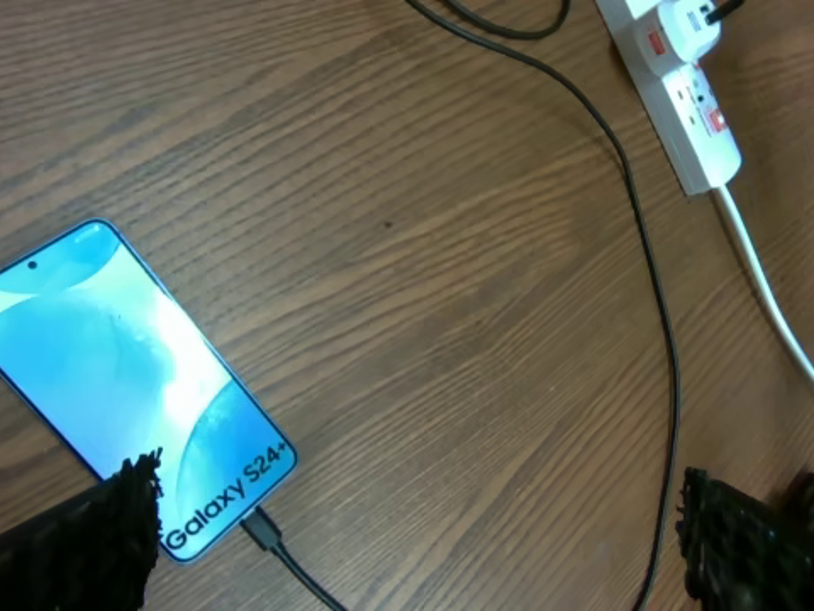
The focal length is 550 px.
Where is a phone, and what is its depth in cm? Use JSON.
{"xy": [78, 328], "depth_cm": 24.9}
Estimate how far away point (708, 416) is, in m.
0.454
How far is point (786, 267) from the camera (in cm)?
52.8
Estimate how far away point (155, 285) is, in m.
0.265
